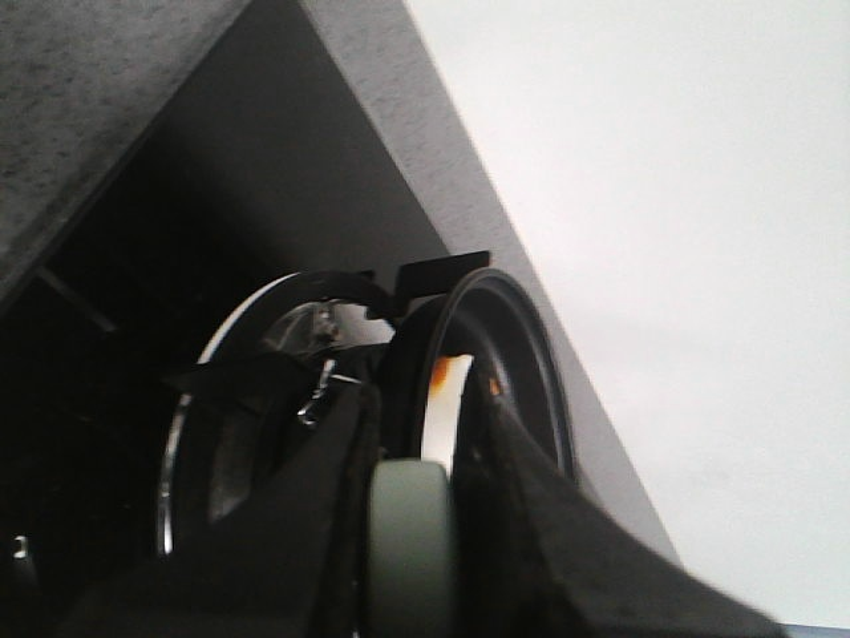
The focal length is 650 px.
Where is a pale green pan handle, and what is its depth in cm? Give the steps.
Position in the image: (412, 554)
Edge pixels: (368, 548), (454, 548)
Size in pixels = 454 - 368 = 86 px
Real size ≈ 1.2 cm
Depth = focal length * real size / size in pixels = 650 * 1.2 / 86 = 9.1 cm
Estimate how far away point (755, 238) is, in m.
0.472
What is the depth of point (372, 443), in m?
0.110
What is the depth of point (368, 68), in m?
0.360
